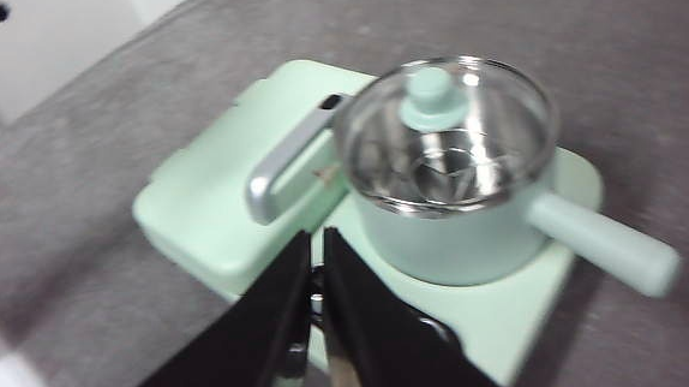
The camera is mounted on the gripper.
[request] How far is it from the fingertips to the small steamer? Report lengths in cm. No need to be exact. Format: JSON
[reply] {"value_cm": 23}
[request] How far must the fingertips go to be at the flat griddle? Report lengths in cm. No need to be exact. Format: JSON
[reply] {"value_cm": 37}
